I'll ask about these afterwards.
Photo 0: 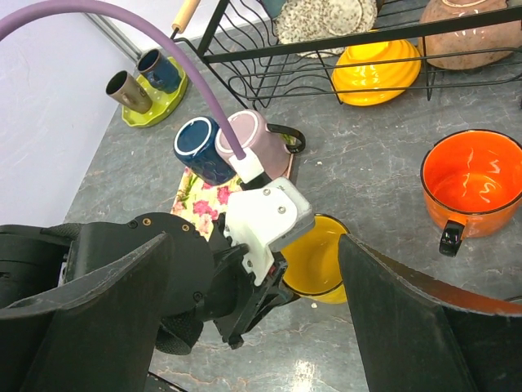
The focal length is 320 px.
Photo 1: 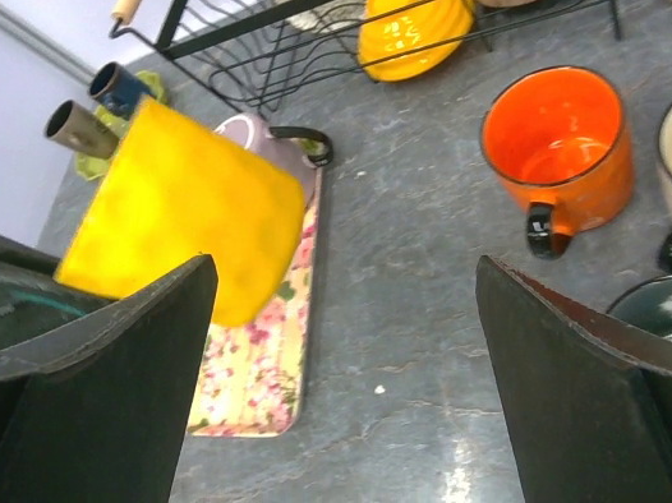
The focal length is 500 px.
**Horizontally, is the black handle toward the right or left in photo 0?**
right

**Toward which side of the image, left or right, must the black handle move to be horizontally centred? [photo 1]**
left

